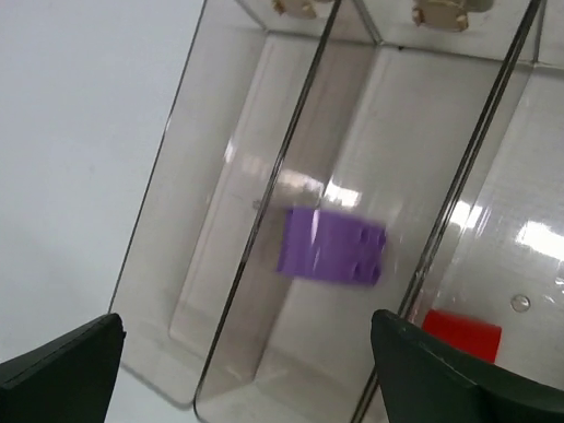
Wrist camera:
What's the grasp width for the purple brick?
3.3 cm
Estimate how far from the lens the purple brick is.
21.4 cm
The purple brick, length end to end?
5.1 cm
